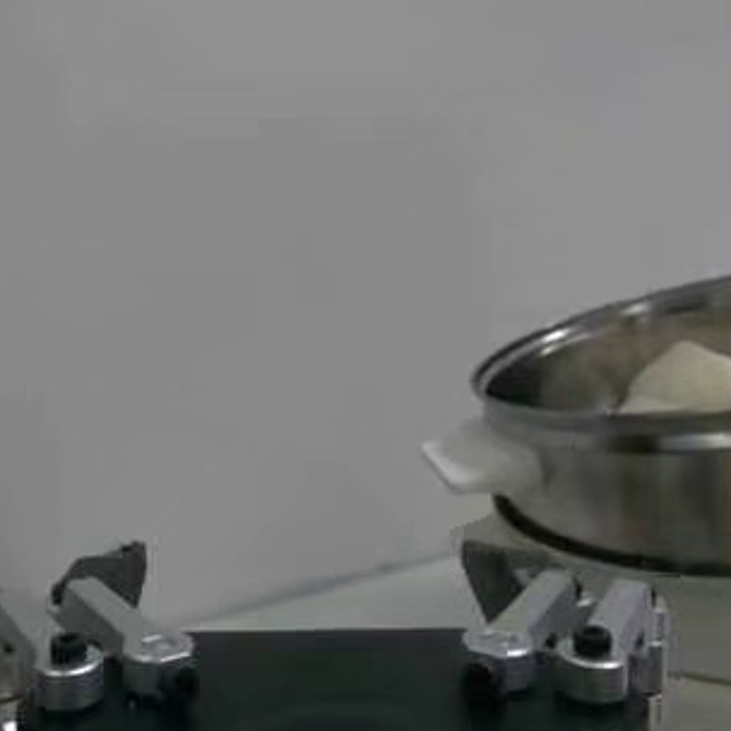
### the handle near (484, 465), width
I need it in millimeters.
41

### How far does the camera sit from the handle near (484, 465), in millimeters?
399

